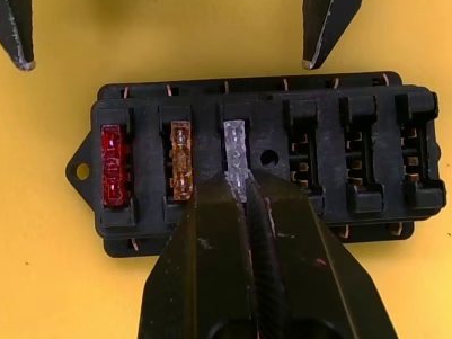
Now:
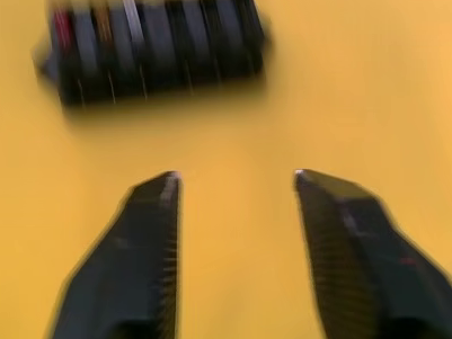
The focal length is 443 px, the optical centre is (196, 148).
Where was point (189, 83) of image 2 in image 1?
hidden
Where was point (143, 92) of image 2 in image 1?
hidden
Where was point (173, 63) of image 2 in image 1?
hidden
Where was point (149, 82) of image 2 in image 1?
hidden
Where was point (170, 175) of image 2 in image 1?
on the gripper
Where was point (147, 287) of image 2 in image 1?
on the gripper
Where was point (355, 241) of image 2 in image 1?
on the gripper
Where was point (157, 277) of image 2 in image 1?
on the gripper
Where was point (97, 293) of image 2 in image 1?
on the gripper
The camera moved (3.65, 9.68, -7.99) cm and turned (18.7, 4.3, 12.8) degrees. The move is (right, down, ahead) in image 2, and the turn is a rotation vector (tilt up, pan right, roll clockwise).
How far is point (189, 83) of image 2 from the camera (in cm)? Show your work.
Same point in image 1: hidden, so can't triangulate
Estimated depth ≈ 20.1 cm
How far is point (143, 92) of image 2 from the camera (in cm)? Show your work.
Same point in image 1: hidden, so can't triangulate
Estimated depth ≈ 19.7 cm
